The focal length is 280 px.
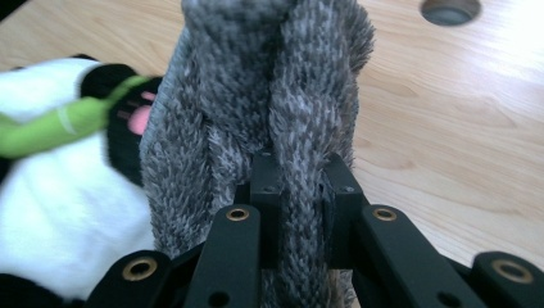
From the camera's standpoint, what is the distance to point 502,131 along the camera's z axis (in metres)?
0.196

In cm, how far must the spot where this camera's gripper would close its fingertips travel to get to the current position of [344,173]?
3.0

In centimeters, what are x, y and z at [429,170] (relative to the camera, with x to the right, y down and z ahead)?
(11.2, 1.1, 19.5)

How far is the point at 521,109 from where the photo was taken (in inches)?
7.88

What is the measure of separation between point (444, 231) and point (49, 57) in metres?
0.466

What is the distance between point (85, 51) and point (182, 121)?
33.6cm

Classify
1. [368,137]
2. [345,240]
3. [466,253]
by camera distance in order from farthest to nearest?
[368,137] > [466,253] > [345,240]

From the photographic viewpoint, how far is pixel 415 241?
0.062 m

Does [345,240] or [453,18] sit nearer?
[345,240]

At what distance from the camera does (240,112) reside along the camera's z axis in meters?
0.095

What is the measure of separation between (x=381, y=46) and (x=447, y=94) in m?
0.071

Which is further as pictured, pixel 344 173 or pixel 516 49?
pixel 516 49

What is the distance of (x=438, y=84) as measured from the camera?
0.223 meters

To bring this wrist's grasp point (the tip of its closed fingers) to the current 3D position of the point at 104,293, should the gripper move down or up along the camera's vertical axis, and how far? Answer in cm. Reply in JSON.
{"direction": "down", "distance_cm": 1.7}

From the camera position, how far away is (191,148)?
97 mm

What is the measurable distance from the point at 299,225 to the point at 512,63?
0.246 m

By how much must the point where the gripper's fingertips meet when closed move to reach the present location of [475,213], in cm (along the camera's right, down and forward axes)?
(12.2, 3.0, 6.5)

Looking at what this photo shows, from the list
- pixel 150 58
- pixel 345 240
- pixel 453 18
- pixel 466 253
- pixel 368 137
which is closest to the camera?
pixel 345 240

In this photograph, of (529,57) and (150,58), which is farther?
(150,58)

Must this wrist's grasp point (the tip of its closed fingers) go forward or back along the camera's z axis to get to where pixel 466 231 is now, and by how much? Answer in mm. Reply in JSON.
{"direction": "forward", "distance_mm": 62}

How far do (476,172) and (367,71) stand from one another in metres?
0.115

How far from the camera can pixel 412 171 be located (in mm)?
197

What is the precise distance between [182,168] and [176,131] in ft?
0.043

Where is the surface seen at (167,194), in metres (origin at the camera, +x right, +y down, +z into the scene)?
(-0.036, 0.014, 0.097)

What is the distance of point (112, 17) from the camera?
36.4 centimetres

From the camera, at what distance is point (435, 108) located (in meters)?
0.214

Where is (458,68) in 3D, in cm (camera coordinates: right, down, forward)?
(15.3, -7.0, 22.5)
